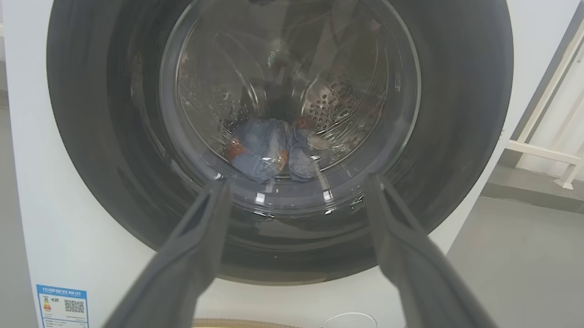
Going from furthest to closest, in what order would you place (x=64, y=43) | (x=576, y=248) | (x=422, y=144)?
(x=576, y=248) → (x=422, y=144) → (x=64, y=43)

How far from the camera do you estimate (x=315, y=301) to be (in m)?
0.536

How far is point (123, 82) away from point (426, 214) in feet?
1.256

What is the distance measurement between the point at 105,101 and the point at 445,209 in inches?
16.19

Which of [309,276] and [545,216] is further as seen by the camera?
[545,216]

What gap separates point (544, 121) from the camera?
144.2 cm

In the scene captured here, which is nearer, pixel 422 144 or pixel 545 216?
pixel 422 144

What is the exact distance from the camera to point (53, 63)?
31.3 centimetres

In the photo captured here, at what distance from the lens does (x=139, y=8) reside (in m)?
0.306

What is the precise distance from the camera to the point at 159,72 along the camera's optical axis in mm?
362

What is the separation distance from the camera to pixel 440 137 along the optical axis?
1.264 feet

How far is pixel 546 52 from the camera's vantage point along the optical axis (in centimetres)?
37.2

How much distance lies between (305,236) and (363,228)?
0.254ft

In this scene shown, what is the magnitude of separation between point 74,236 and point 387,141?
0.422m

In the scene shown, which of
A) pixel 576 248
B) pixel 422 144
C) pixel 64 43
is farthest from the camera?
pixel 576 248

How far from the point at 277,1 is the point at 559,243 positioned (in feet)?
4.700

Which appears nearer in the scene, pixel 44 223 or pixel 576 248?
pixel 44 223

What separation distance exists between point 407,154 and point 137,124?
1.040ft

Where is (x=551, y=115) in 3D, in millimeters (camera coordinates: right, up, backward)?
(1198, 220, -1429)

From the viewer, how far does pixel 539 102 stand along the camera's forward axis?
138.5 centimetres

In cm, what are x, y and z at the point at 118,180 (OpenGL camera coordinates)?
(-19.0, -1.8, -37.4)

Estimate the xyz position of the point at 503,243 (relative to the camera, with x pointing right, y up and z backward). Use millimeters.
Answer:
(752, -285, -1135)

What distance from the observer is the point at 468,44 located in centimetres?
32.9
